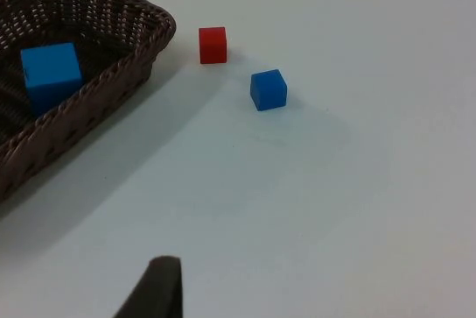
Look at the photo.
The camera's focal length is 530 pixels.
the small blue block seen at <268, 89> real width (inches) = 1.5
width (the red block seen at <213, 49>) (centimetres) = 2.9
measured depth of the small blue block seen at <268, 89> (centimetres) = 52.0
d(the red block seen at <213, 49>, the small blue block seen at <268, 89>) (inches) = 3.5
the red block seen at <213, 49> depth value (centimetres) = 57.3
